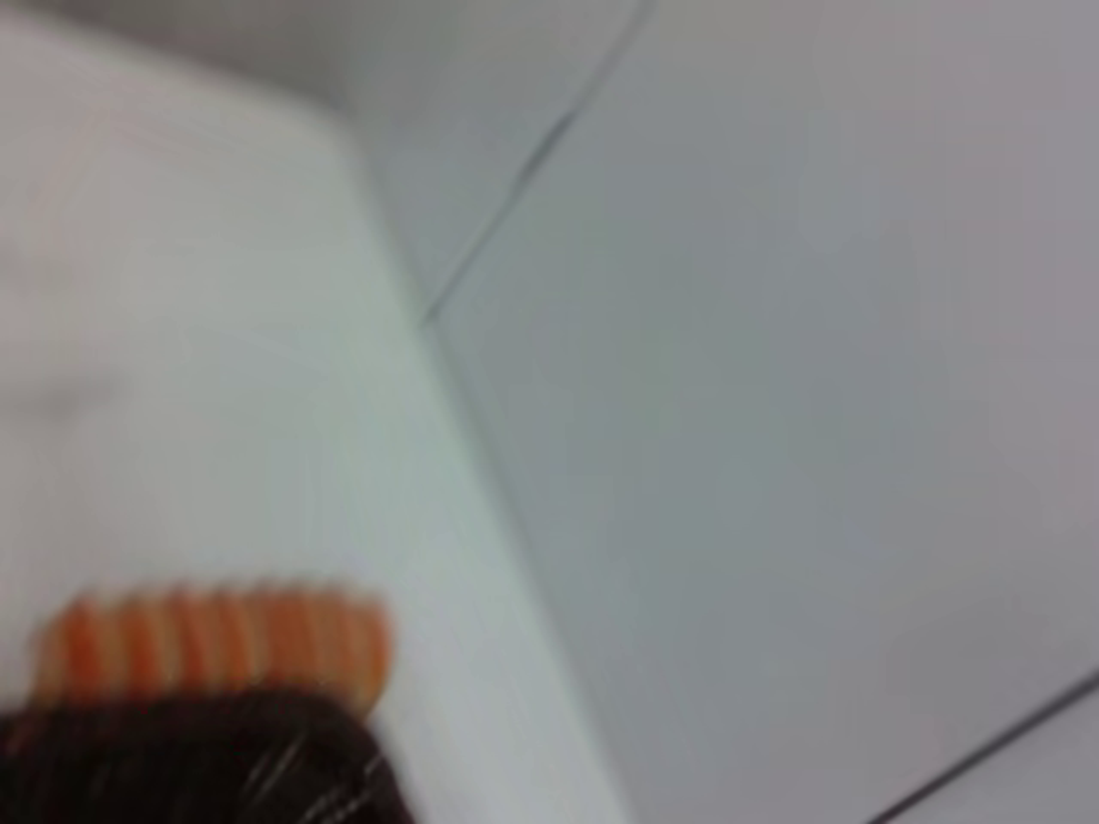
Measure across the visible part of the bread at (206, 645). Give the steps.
Physical size ≈ 14.3 cm
Edges: (37, 638), (390, 653)
Size in the image = √((390 − 37)² + (653 − 638)²) = 353 px
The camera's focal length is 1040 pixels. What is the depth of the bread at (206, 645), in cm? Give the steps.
Depth = focal length × physical size / size in the image = 1040 × 14.3 / 353 = 42.1 cm
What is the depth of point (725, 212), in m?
0.487
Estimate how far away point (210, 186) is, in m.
0.669
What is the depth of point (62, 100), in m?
0.635
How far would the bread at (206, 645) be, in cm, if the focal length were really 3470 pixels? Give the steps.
Depth = focal length × physical size / size in the image = 3470 × 14.3 / 353 = 140.6 cm
